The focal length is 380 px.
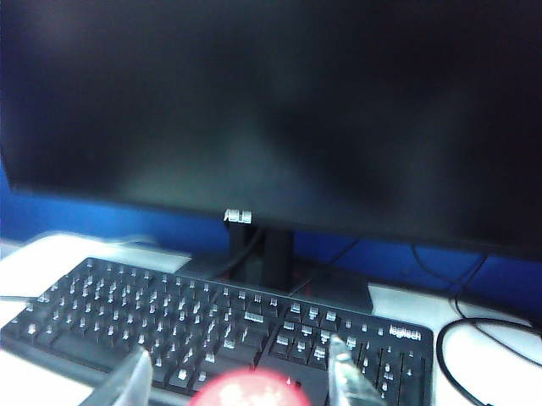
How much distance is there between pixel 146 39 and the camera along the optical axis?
0.339 meters

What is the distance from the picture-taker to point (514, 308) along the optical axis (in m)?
0.479

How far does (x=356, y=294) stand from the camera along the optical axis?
485 mm

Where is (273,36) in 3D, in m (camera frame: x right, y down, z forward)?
(-0.002, -0.130, 0.305)

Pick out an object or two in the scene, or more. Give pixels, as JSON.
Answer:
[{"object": "cap", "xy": [246, 392]}]

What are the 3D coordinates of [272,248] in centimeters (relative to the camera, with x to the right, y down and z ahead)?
(-0.4, 5.4, 44.2)

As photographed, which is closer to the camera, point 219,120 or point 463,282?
point 219,120

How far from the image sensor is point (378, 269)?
0.526 metres

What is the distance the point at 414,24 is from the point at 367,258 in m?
0.324

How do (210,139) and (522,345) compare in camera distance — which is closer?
(210,139)

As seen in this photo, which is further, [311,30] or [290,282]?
[290,282]

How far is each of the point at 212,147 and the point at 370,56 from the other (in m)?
0.161

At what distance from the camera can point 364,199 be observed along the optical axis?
34.0 cm

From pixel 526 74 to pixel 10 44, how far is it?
18.02 inches

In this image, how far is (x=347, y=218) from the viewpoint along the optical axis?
0.353 metres

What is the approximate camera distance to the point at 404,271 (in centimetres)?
51.7

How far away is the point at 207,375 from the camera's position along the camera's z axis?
0.355 metres

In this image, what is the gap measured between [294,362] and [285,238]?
0.440 feet
